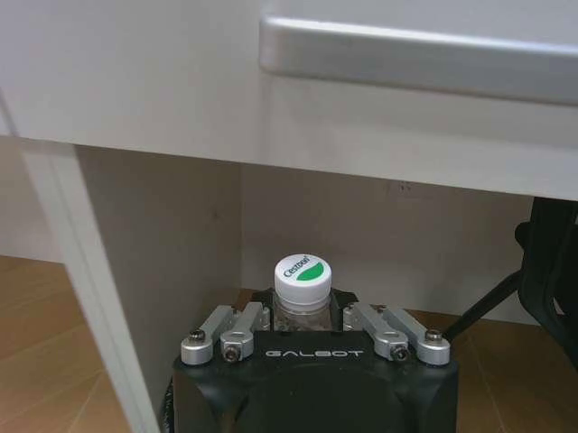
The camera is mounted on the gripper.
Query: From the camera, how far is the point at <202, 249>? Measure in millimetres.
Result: Depth: 530 mm.
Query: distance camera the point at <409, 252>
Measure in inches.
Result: It's 32.1 in away.
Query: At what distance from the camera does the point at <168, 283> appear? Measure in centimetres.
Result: Somewhere near 40.7 cm.
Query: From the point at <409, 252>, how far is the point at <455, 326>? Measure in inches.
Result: Somewhere around 7.2 in.
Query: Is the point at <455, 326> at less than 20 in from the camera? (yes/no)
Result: no
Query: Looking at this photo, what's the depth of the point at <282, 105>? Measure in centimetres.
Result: The point at <282, 105> sits about 17.3 cm away.
